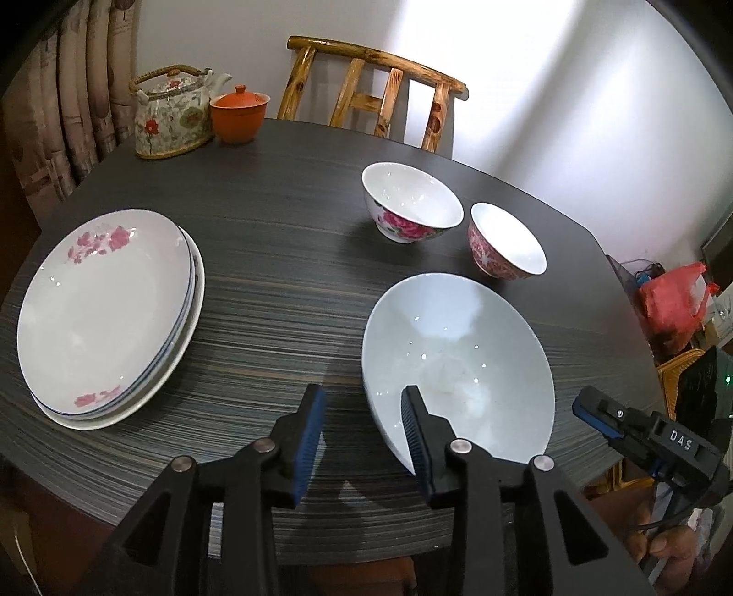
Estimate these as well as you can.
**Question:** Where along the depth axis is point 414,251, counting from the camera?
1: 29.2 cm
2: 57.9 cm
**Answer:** 1

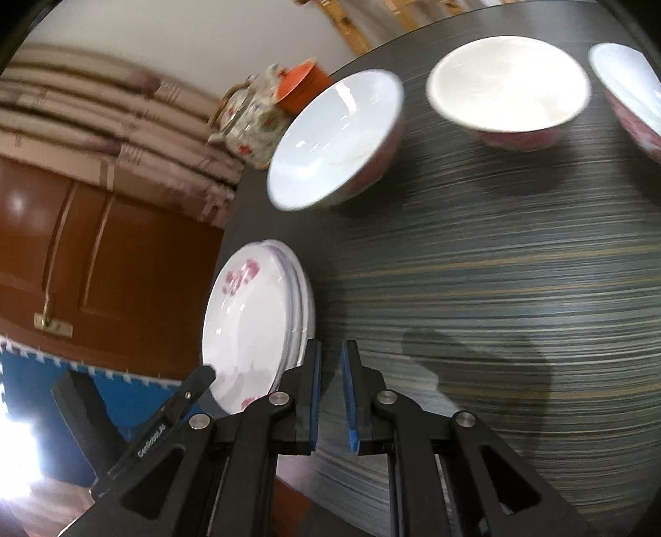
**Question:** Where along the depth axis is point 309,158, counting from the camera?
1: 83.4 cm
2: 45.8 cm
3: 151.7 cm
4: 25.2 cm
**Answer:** 4

